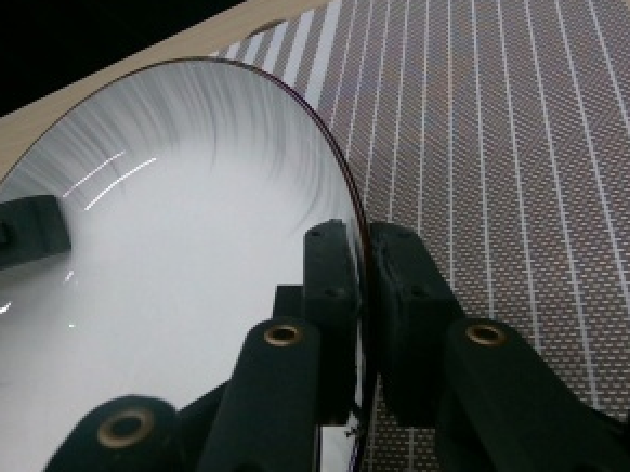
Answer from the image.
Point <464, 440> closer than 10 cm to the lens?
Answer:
Yes.
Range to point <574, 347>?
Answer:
It's about 13.8 cm away.
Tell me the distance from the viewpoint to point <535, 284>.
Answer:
15.4 cm, roughly.
